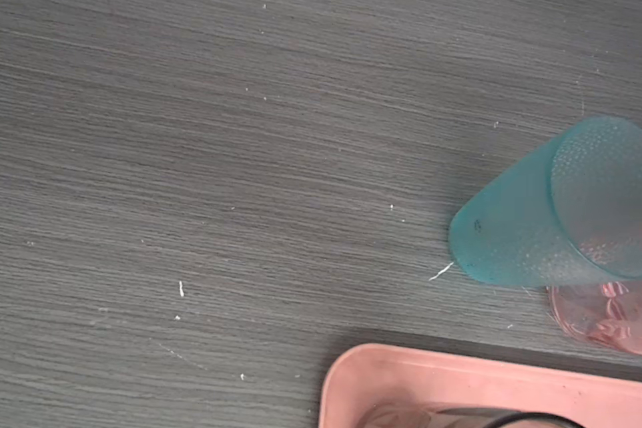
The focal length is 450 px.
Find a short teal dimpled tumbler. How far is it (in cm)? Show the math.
Position in the image: (581, 215)
Edge pixels: (564, 132), (572, 284)
Size in pixels = sqrt((572 - 564)**2 + (284 - 132)**2) = 152 px
Physical size ~ 7.4 cm
Distance = focal length * physical size / size in pixels = 450 * 7.4 / 152 = 21.9 cm
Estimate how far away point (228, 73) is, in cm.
33.6
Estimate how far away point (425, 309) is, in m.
0.318
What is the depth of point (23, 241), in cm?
29.3
